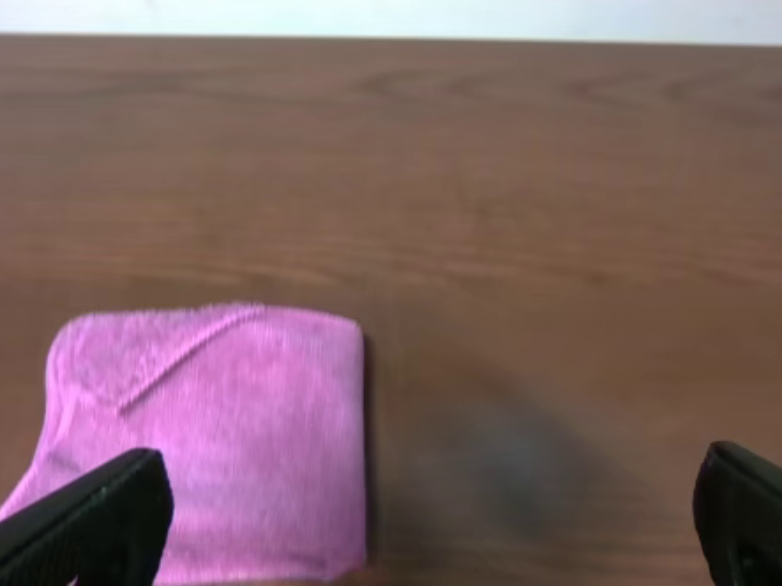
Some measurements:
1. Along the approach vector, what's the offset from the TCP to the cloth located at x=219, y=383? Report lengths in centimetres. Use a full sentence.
The cloth located at x=219, y=383 lies ahead of the gripper tips, along the gripper axis, by 15.2 centimetres.
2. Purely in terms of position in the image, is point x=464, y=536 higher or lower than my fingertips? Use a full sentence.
Point x=464, y=536 is lower in the image.
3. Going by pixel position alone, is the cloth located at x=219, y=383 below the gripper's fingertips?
No.
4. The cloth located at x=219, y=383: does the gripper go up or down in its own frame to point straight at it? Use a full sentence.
In the tool frame, pointing straight at the cloth located at x=219, y=383 requires the gripper to move down.
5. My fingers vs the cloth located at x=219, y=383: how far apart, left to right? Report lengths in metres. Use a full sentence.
The left/right displacement of the cloth located at x=219, y=383 relative to the tool tip is 0.098 metres to the left.
